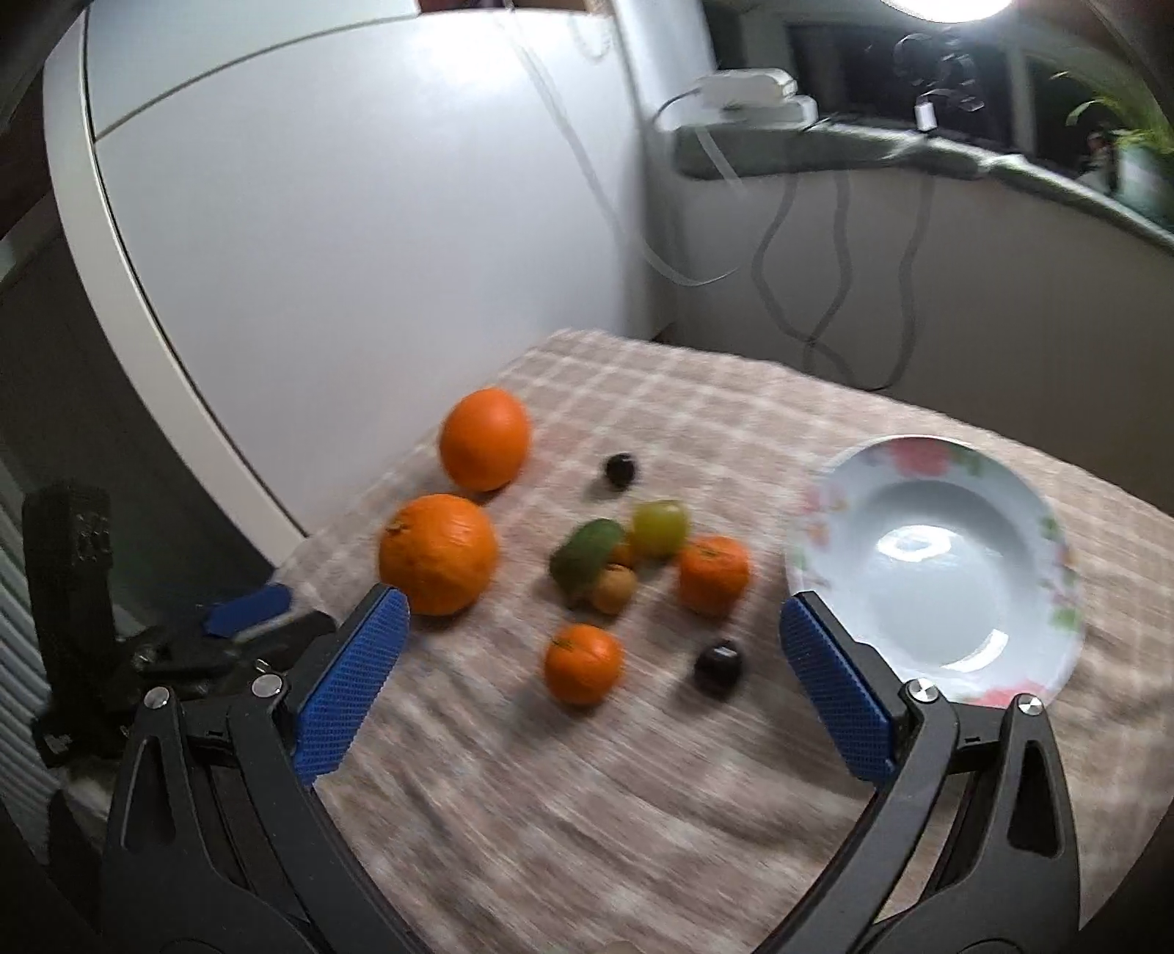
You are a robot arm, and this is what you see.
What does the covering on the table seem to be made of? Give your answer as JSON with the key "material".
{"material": "fabric"}
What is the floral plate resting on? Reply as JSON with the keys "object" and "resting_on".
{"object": "floral plate", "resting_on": "checked cloth"}
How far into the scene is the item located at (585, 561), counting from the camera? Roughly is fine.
The camera is 229 mm from the item located at (585, 561).
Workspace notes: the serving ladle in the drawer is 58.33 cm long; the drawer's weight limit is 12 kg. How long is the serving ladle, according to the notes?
58.33 cm
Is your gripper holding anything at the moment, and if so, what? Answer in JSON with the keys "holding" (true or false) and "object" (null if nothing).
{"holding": false, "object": null}
